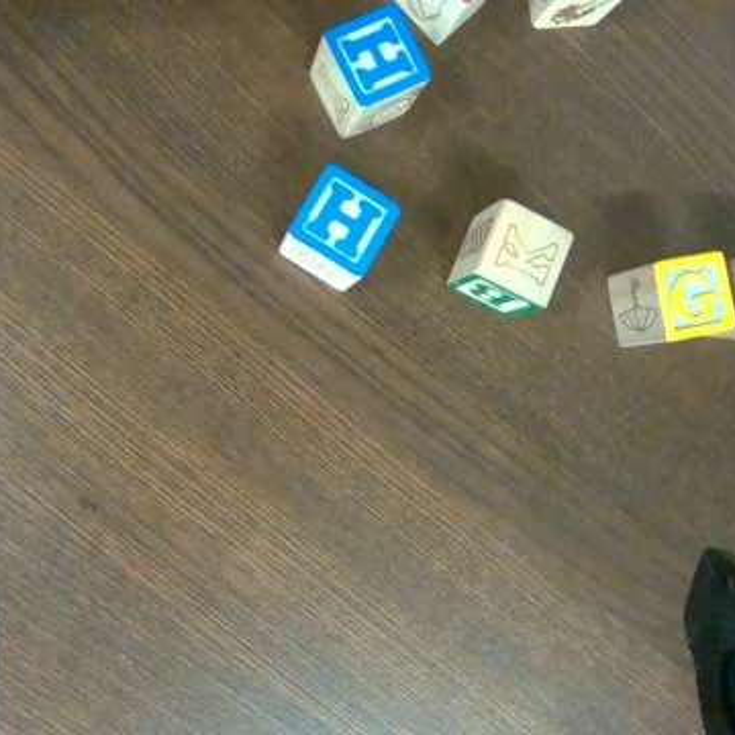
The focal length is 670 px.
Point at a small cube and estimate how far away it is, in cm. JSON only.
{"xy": [370, 72], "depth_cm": 23.0}
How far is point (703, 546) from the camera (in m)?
0.277
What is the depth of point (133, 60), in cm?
24.7
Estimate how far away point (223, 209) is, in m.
0.250
